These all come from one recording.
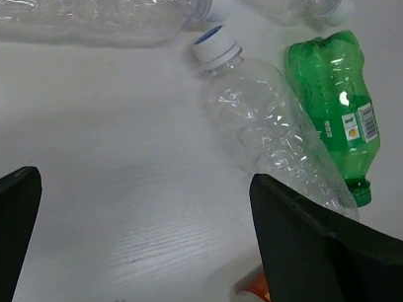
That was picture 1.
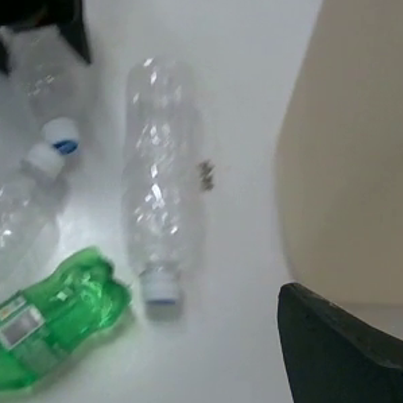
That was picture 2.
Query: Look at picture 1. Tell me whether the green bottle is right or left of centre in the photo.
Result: right
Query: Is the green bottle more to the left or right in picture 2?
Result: left
